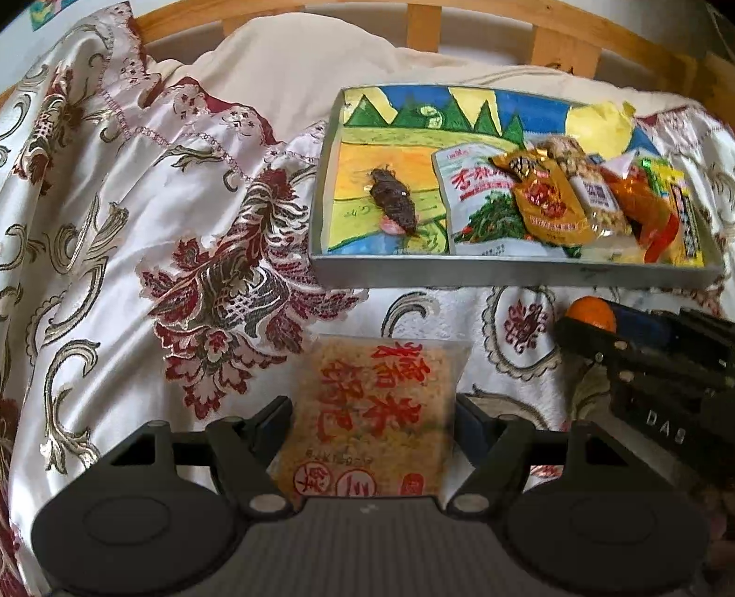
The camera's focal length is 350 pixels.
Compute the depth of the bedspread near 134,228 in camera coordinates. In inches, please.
8 in, roughly.
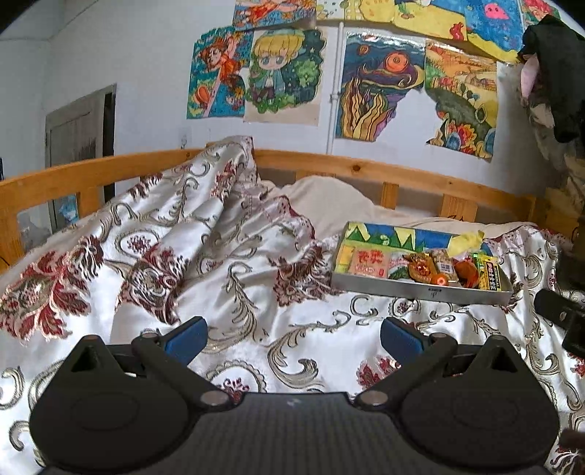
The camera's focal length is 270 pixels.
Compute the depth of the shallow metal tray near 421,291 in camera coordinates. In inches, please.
17 in, roughly.
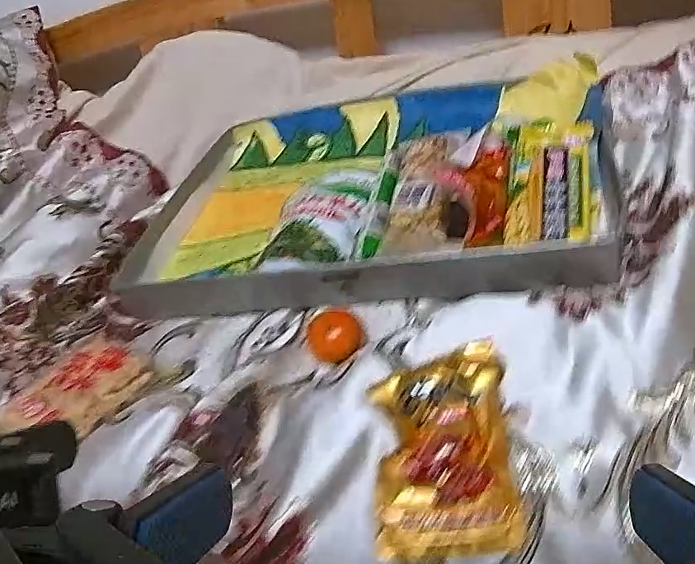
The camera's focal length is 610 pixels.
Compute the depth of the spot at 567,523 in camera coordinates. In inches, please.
9 in, roughly.
